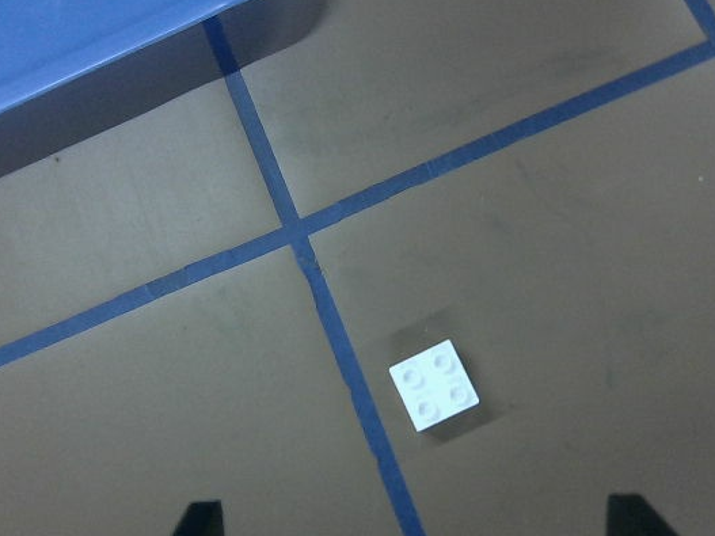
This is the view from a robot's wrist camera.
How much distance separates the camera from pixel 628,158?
31.6 cm or so.
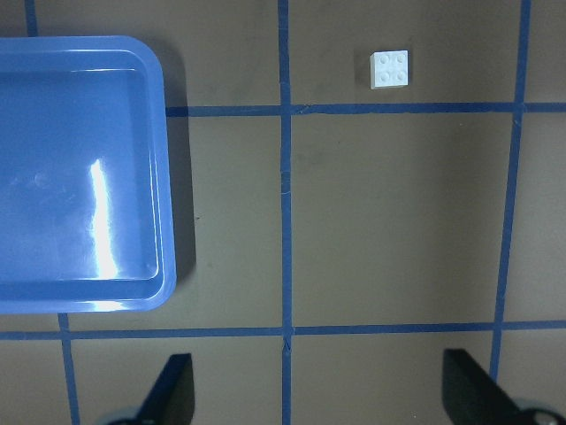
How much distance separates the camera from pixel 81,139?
41.6 cm or so.
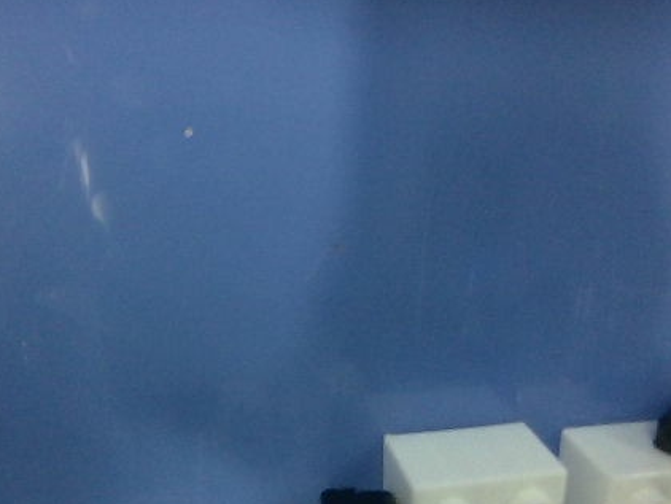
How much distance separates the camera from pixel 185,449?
14.9 cm or so.
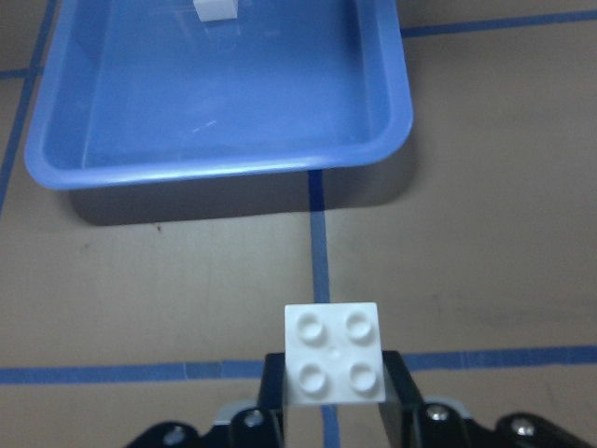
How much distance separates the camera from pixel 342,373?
13.7 cm or so.
